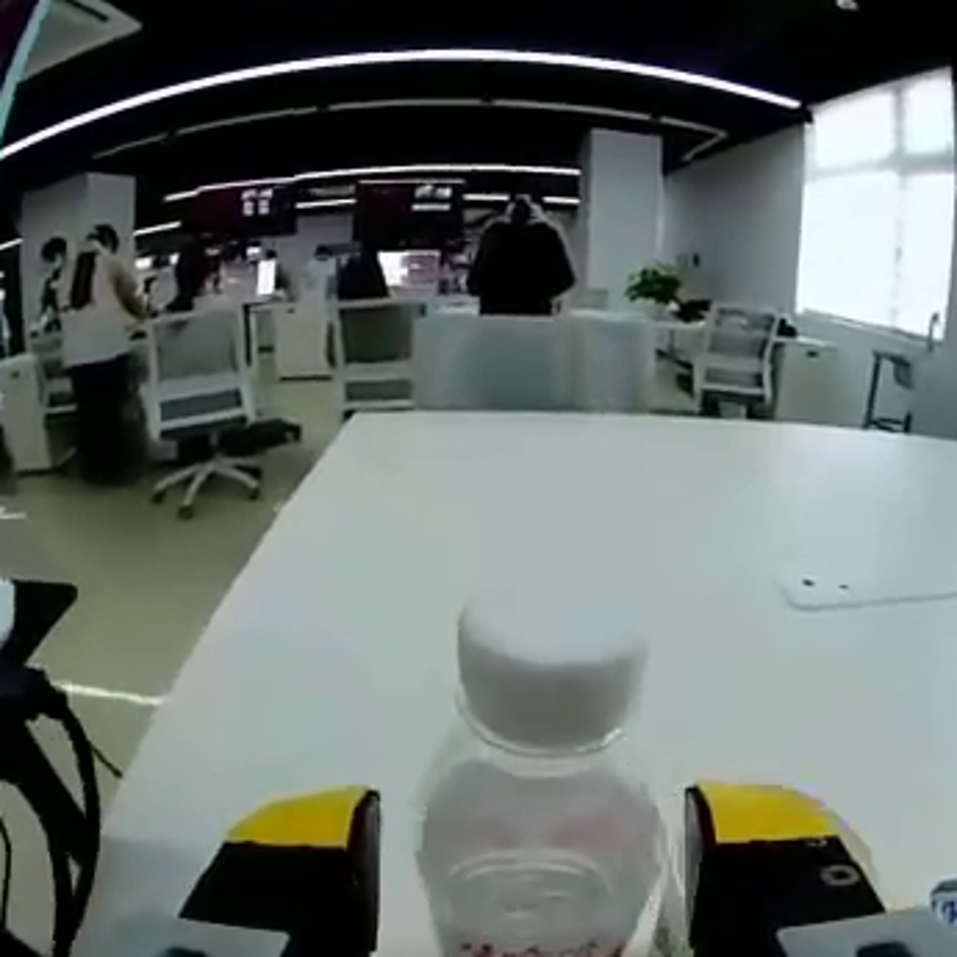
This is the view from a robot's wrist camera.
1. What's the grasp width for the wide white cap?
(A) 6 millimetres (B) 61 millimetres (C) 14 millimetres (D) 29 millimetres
(D) 29 millimetres
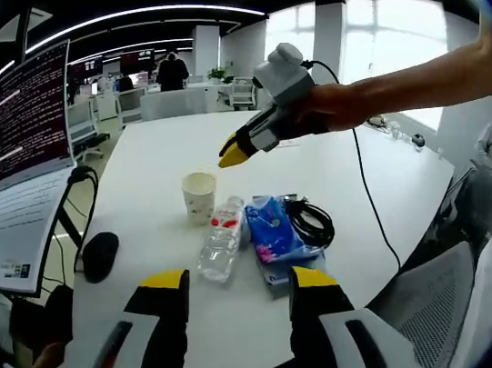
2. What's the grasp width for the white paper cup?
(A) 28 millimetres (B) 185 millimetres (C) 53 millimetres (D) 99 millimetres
(C) 53 millimetres
